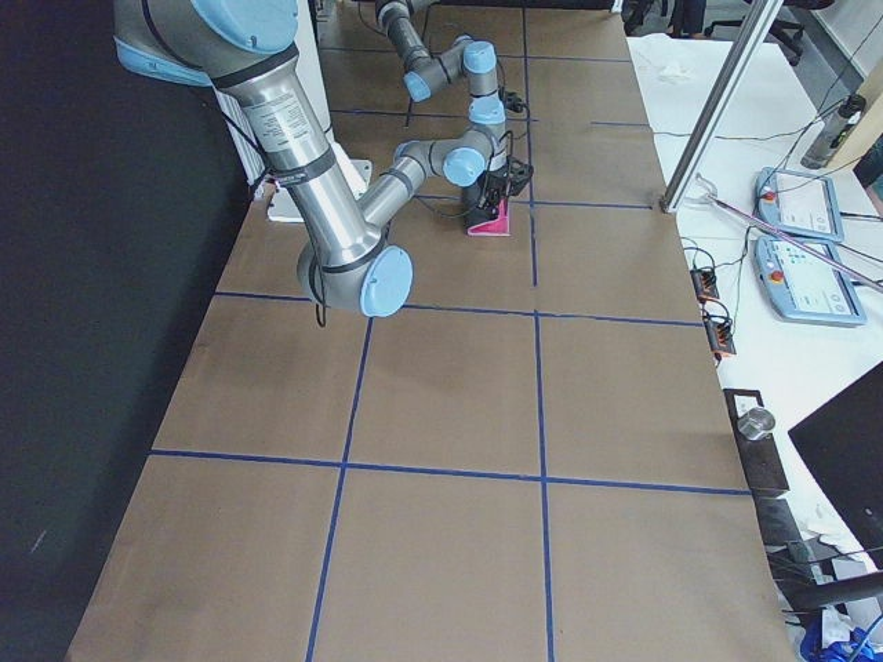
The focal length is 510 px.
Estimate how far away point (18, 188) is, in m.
0.749
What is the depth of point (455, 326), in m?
1.216
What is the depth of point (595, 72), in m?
1.864
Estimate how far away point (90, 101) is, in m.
0.884
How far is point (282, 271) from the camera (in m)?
1.312
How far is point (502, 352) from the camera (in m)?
1.174
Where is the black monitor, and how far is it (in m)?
(842, 442), 0.879 m
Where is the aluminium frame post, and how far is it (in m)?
(758, 21), 1.016 m
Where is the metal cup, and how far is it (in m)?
(755, 424), 1.077 m
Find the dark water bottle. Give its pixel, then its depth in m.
(851, 108), 1.566 m
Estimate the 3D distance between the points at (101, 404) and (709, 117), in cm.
146.8
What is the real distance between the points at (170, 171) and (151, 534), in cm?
78.8
